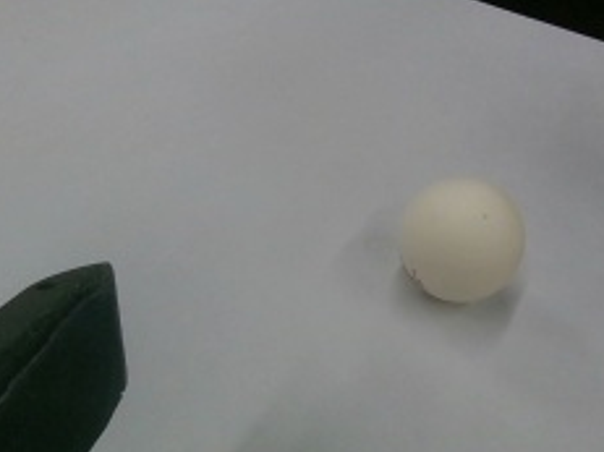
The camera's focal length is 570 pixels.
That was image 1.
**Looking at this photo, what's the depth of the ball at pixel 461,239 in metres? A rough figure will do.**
Approximately 0.16m.

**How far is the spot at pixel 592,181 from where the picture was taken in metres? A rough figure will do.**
The depth is 0.25m.

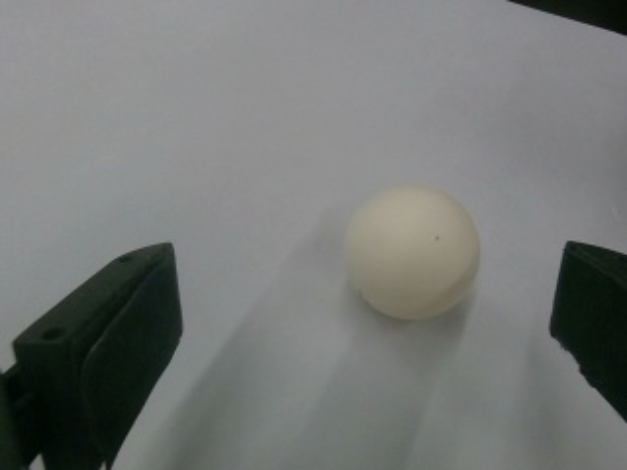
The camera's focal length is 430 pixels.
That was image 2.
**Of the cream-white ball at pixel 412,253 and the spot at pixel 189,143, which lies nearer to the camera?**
The cream-white ball at pixel 412,253 is closest.

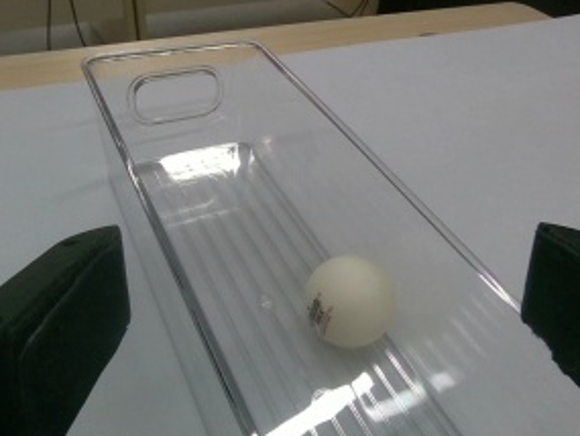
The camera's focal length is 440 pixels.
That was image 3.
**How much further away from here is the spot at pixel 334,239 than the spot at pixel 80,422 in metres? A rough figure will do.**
It's 0.08m deeper.

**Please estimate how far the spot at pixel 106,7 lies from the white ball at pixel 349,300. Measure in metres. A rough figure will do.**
About 1.40m, straight-line.

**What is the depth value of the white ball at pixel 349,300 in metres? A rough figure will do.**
About 0.18m from the camera.

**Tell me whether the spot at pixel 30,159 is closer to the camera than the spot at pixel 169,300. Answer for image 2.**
No.

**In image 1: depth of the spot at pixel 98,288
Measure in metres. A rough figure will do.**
Its depth is about 0.08m.

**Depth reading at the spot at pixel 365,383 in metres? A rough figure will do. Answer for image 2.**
The spot at pixel 365,383 sits about 0.12m away.

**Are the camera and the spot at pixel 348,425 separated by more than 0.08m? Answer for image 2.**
Yes.

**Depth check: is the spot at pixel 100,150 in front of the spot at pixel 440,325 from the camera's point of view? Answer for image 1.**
No.

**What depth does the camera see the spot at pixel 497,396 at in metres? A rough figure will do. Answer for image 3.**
Roughly 0.20m.

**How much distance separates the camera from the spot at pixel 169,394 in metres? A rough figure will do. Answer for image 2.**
I'd estimate 0.11m.

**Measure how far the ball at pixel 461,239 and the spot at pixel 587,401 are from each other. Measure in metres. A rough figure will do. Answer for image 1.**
Roughly 0.06m.

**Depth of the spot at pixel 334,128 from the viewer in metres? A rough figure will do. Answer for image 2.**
About 0.20m.

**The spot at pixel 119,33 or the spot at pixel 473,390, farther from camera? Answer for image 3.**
My answer is the spot at pixel 119,33.

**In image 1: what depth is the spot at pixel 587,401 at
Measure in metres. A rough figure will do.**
It's about 0.16m away.

